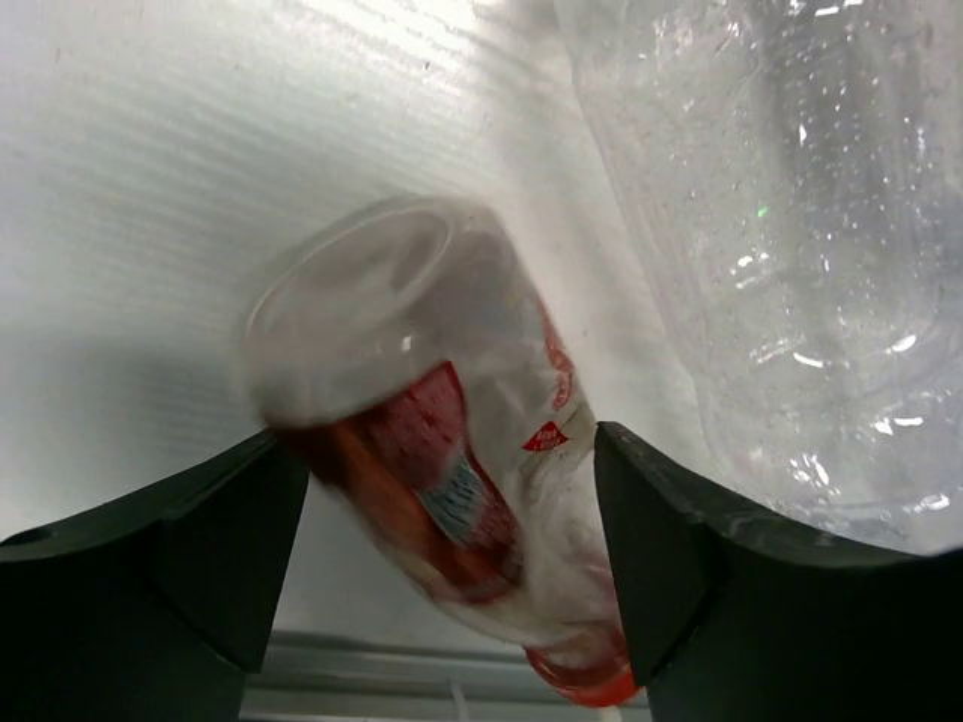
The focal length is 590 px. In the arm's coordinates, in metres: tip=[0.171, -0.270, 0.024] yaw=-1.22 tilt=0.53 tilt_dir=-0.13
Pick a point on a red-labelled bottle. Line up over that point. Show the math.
Red-labelled bottle: at (429, 378)
Where the gripper would land: (448, 433)
Gap right in the picture ≈ -0.007 m
Gap up in the picture ≈ 0.024 m
Picture right, in the arm's axes = (cos(yaw), sin(yaw)) = (cos(-1.22), sin(-1.22)) = (0.344, -0.939)
Picture up, in the arm's axes = (-sin(yaw), cos(yaw)) = (0.939, 0.344)
Move = gap right · picture right + gap up · picture up = -0.007 · (0.344, -0.939) + 0.024 · (0.939, 0.344) = (0.020, 0.015) m
New position = tip + move = (0.171, -0.270) + (0.020, 0.015) = (0.191, -0.255) m
Length of the move = √(0.020² + 0.015²) = 0.025 m
Lined up to begin with (within 0.02 m)? 0.025 ≥ 0.02, so no
